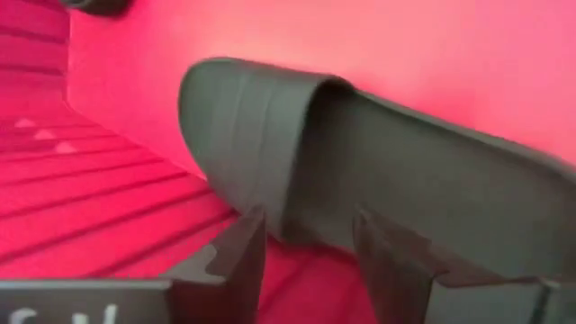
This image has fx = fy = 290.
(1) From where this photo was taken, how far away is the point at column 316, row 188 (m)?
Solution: about 0.201 meters
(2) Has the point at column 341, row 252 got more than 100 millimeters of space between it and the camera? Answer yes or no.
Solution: yes
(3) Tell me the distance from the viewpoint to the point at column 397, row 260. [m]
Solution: about 0.073 meters
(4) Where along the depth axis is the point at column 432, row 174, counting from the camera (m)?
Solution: about 0.169 meters
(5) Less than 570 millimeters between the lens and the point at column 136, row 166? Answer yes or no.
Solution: yes
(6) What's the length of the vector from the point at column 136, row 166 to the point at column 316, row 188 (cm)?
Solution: about 14.8 centimeters
